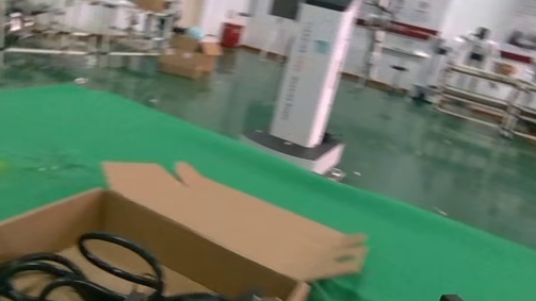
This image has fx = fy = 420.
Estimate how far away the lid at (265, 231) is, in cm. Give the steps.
Actual size ≈ 31.4 cm
Edge pixels: (104, 166), (360, 269)
Apparent size = √((360 − 104)² + (269 − 166)²) = 276 px
Depth = focal length × actual size ÷ apparent size = 420 × 31.4 ÷ 276 = 47.8 cm
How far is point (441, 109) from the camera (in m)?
6.062
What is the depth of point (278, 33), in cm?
683.5
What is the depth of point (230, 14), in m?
7.057
